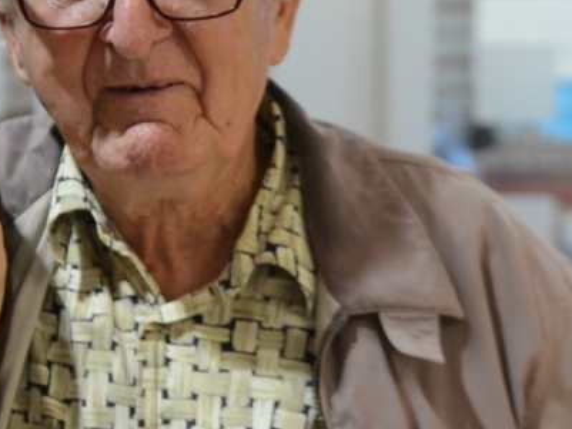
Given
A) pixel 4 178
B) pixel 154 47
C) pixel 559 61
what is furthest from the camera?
pixel 559 61

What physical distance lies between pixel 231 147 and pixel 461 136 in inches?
46.4

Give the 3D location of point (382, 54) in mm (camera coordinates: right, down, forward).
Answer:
(210, -356, 2297)

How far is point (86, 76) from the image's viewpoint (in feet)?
3.87

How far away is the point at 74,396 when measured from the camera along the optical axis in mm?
1269

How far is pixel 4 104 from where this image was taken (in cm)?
226

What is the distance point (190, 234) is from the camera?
4.37 feet

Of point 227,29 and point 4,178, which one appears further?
point 4,178

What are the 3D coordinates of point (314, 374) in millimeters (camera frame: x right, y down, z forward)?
(33, 199, 1277)

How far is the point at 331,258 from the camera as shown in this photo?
1.30 metres

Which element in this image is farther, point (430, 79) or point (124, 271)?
point (430, 79)

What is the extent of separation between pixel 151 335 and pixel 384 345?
0.29 meters

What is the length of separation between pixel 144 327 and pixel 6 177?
0.32 meters

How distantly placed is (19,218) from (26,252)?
6 cm

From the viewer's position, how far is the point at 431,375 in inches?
50.3

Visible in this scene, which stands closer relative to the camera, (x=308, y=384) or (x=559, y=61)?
(x=308, y=384)

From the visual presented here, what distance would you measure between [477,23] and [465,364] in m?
1.16

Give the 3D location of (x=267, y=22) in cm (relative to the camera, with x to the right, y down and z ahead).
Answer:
(-2, -24, 127)

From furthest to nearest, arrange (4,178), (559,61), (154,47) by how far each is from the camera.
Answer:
(559,61) → (4,178) → (154,47)

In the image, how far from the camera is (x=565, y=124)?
230 cm

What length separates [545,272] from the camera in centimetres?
134

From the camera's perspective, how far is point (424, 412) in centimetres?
126

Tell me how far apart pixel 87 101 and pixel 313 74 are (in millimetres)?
1115
